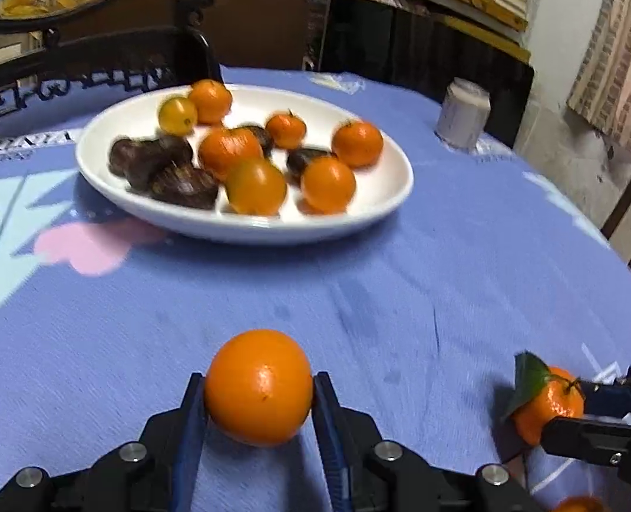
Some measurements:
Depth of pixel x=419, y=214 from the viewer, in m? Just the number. 0.293
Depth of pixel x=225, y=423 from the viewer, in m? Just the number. 0.097
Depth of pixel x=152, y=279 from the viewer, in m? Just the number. 0.177
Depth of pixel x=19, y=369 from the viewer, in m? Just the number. 0.117
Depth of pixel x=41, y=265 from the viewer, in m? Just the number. 0.163
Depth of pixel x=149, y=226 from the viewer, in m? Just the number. 0.208
